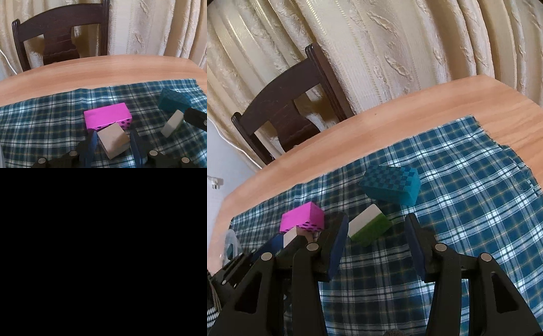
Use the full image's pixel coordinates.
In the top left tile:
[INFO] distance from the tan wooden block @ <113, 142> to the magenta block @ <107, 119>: 0.033 m.
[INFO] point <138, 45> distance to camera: 0.581 m.
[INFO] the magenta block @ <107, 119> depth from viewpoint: 0.130 m.
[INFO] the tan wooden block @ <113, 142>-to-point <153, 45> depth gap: 0.443 m.
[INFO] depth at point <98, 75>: 0.263 m.
